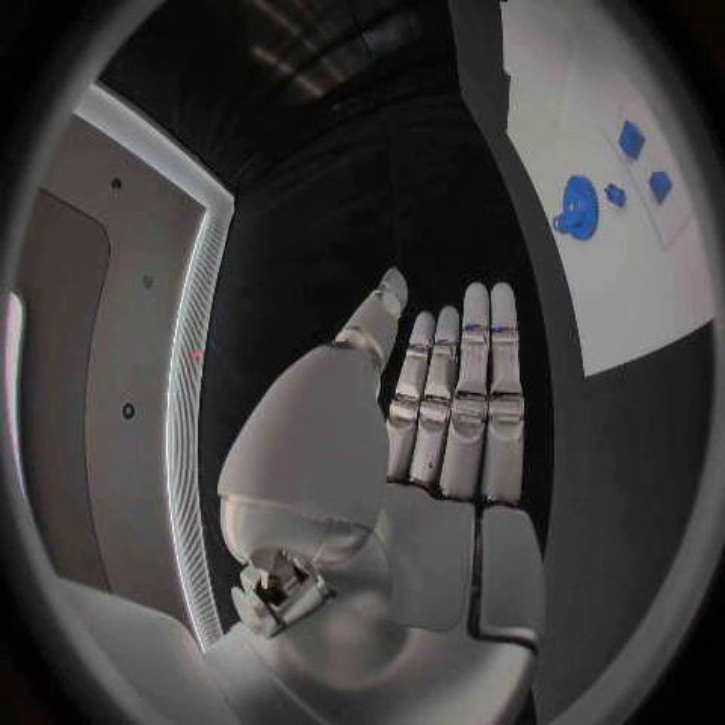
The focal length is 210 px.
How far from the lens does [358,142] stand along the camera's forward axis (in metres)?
0.893

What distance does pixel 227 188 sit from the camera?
1317mm

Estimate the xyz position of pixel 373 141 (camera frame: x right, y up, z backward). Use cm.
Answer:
(5.1, 94.8, -85.1)

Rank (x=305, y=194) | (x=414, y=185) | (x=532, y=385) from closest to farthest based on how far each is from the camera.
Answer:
(x=532, y=385) < (x=414, y=185) < (x=305, y=194)

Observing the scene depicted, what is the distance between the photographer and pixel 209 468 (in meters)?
1.172

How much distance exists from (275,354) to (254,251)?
646 millimetres

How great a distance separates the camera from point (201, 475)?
4.004 ft

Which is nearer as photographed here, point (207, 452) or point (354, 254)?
point (354, 254)

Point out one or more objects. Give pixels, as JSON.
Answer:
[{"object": "gear", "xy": [579, 204]}, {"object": "board", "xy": [552, 77]}]

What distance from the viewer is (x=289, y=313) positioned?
952 millimetres

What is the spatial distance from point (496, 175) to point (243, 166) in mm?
1765

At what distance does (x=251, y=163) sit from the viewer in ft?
3.966

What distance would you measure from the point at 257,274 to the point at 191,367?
782 mm

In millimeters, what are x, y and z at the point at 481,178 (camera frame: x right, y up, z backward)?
(464, 591, -615)

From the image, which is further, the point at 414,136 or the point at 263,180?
the point at 263,180

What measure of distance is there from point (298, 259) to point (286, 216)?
320 mm

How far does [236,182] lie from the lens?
1329 millimetres

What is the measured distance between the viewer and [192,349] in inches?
48.06
